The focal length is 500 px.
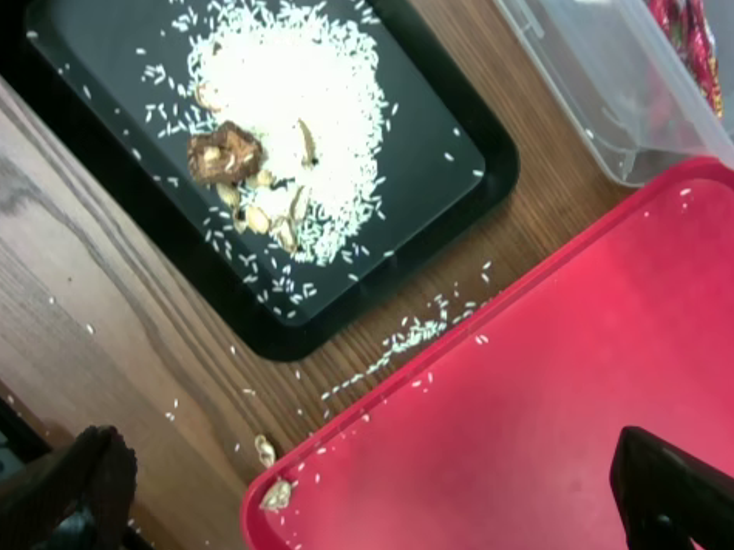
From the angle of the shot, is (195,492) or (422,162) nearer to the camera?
(422,162)

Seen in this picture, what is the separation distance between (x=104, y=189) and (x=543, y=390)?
303mm

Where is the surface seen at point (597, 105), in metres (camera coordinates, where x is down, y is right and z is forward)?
(-0.100, 0.136, 0.293)

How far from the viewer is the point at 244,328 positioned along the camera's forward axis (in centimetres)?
31.9

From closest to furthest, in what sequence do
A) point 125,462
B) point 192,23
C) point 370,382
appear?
1. point 125,462
2. point 192,23
3. point 370,382

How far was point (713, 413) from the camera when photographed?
333mm

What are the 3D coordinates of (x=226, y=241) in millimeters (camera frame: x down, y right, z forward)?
(-21, -89, 319)

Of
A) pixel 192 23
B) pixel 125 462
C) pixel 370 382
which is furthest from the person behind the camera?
pixel 370 382

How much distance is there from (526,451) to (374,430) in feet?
0.35

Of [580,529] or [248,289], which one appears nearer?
[248,289]

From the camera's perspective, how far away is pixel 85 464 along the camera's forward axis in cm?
8.2

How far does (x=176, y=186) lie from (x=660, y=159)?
0.29 metres

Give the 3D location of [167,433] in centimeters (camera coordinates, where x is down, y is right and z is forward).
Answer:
(11.1, -14.0, 35.3)

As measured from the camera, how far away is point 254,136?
303 mm

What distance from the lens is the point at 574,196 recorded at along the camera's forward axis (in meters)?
0.31

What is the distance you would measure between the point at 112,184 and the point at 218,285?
3.39 inches

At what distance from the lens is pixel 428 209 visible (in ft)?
1.02

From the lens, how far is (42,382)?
34.7 centimetres

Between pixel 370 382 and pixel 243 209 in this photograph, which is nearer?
pixel 243 209

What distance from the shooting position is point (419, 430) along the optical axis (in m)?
0.34

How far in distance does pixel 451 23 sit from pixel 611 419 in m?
0.27

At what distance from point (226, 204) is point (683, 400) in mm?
328

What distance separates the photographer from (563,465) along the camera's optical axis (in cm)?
34.5
